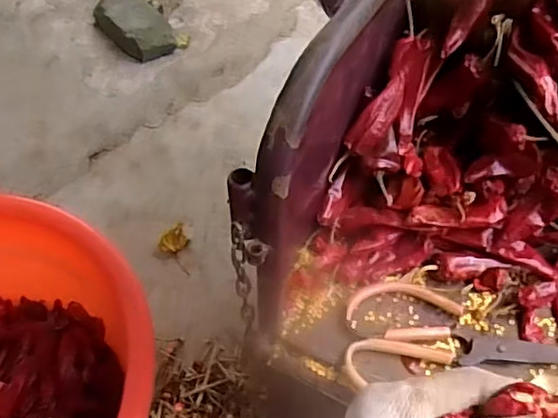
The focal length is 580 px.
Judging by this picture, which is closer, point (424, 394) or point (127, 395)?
point (424, 394)

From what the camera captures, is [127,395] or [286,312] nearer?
[286,312]

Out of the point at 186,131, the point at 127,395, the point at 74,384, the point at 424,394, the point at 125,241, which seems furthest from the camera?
the point at 186,131

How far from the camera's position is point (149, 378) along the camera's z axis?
635mm

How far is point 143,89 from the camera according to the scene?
1.237 m

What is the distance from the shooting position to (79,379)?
76.8 centimetres

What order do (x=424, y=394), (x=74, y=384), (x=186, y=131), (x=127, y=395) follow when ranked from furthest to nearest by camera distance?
(x=186, y=131) → (x=74, y=384) → (x=127, y=395) → (x=424, y=394)

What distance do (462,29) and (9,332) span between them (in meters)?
0.727

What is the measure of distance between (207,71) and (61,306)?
2.145 feet

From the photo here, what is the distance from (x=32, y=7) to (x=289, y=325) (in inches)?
49.80

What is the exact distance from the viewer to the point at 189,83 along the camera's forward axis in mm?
1272

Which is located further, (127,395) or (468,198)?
(127,395)

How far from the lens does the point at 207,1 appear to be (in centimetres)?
148.0

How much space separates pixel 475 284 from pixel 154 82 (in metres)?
0.939

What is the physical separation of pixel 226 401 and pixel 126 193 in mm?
474

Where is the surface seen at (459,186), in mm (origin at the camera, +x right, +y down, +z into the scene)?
(144, -17, 492)

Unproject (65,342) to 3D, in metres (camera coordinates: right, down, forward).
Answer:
(-0.306, 0.191, 0.801)

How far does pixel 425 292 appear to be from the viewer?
0.485 metres

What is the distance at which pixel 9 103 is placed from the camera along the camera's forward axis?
1.177 m

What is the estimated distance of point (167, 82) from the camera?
126.5 centimetres

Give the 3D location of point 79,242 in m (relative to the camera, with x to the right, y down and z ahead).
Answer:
(-0.262, 0.044, 0.739)

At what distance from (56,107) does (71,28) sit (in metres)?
0.284

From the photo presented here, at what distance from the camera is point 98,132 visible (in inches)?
45.67
